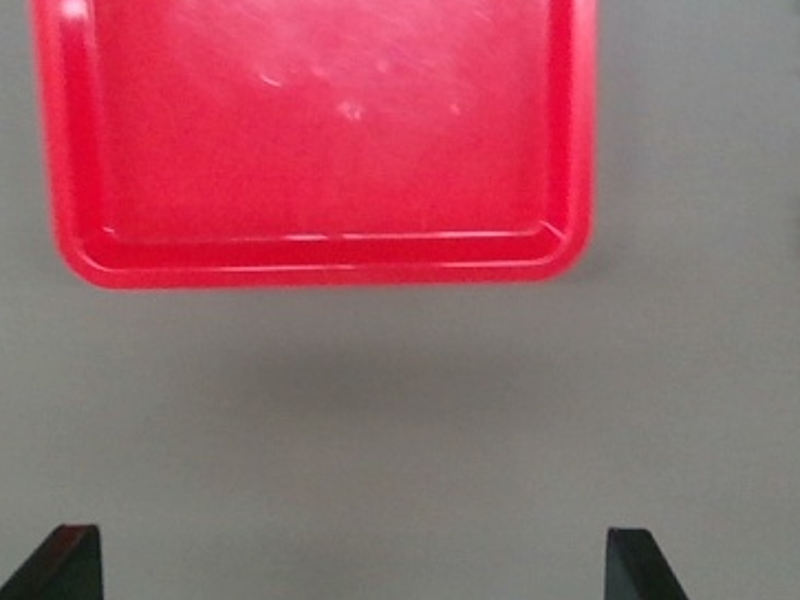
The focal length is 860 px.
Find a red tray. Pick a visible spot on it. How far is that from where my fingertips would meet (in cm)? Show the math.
Where the fingertips would meet: at (356, 546), depth ≈ 16.4 cm
Red tray: at (318, 47), depth ≈ 54.0 cm
Ahead = object depth − fingertip depth = 54.0 − 16.4 = 37.6 cm
Right of the fingertips ≈ -4.8 cm
Down from the fingertips ≈ -17.3 cm
Distance = √(ahead² + right² + down²) = √(37.6² + (-4.8)² + (-17.3)²) = 41.7 cm
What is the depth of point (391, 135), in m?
0.552
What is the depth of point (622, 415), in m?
0.599
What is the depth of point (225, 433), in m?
0.598
